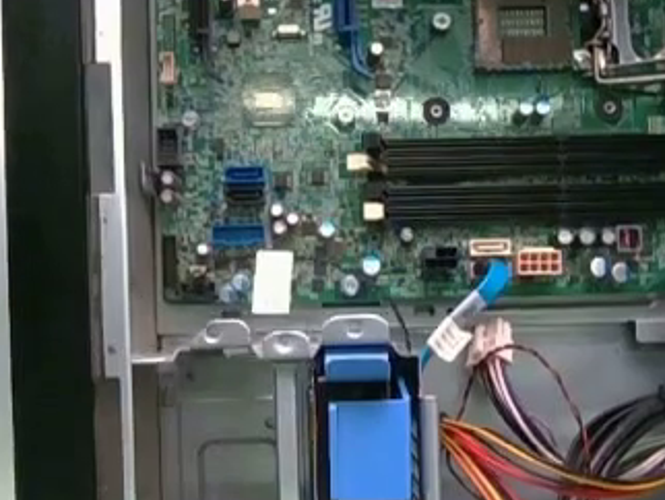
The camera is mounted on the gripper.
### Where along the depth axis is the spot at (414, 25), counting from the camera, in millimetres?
About 366 millimetres from the camera.

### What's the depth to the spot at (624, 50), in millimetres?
I'd say 356 millimetres.

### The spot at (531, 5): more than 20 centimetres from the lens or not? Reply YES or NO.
YES.

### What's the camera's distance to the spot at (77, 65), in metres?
The camera is 0.201 metres from the spot at (77, 65).

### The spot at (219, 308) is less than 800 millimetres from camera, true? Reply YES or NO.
YES.

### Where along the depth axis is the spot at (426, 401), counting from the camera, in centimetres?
21.8 centimetres from the camera.

